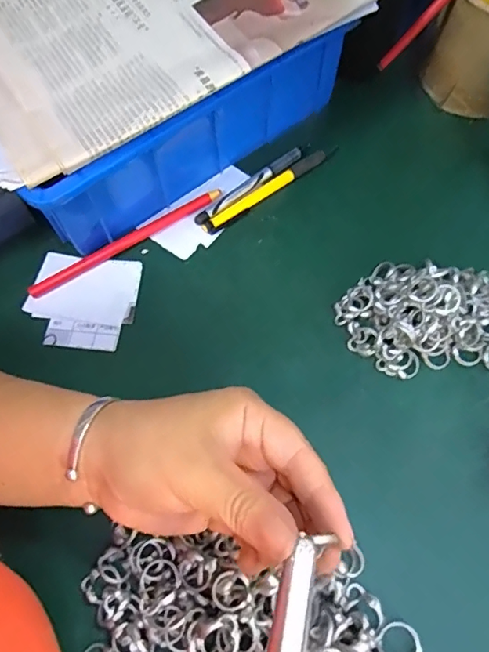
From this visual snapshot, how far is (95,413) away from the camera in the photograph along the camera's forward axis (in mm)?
232

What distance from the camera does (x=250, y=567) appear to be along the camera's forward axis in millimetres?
208

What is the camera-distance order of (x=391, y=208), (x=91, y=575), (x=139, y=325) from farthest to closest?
(x=391, y=208) → (x=139, y=325) → (x=91, y=575)

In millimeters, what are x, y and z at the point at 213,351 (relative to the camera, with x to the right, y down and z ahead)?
(-23, 19, 353)

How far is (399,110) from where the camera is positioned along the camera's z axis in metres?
0.444

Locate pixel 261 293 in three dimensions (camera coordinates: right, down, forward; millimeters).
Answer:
(13, -25, 370)

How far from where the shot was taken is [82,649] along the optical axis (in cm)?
27.3

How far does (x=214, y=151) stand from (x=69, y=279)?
153 millimetres

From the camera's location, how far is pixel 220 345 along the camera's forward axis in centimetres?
35.4

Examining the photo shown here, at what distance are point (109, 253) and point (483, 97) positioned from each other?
34.0cm

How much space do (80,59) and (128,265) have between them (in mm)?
147

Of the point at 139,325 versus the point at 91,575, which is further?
the point at 139,325

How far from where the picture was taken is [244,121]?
0.384m

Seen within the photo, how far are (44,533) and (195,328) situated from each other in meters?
0.166

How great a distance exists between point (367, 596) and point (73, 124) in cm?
34.5

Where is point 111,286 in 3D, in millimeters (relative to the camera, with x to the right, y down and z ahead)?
(-102, -30, 371)

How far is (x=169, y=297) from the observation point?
0.371 m

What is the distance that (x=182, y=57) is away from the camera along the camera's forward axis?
32.5 cm

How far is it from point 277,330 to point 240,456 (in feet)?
0.479

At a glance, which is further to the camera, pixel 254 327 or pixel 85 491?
pixel 254 327

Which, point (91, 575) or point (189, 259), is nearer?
point (91, 575)

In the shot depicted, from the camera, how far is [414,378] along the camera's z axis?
0.336 meters

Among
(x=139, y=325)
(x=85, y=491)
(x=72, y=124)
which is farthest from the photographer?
(x=139, y=325)
